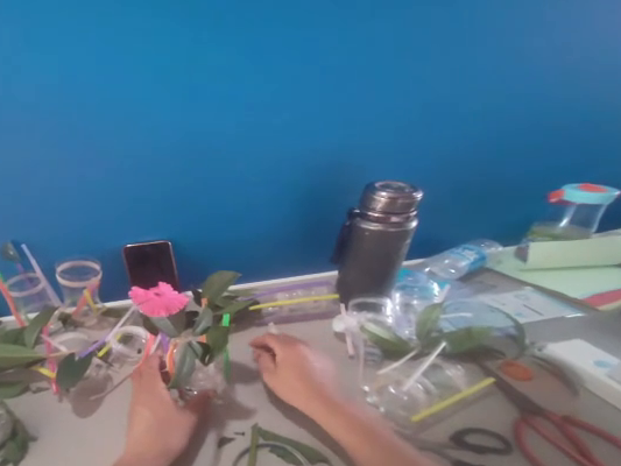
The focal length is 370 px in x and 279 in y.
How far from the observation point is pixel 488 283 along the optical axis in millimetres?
772

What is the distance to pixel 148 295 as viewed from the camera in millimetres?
280

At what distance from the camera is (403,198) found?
1.761 ft

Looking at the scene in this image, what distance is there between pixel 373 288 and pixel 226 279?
0.293 m

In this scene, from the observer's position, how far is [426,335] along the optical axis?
0.565 meters

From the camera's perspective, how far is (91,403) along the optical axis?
0.375 metres

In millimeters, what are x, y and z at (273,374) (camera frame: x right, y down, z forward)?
(-40, 209, 402)

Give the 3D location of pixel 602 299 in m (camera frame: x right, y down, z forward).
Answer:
(0.440, 0.147, 0.756)

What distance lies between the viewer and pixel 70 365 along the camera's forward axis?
35.6 centimetres

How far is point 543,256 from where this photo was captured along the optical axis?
31.89 inches

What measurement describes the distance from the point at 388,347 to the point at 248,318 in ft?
0.658

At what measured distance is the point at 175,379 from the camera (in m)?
0.270

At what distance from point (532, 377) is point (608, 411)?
0.070m

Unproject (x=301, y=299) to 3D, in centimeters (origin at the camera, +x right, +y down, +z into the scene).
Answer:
(-1.7, 13.6, 58.1)

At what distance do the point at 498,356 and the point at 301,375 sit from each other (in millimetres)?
302

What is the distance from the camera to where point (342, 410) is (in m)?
0.377

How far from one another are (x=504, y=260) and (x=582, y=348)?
0.299 m
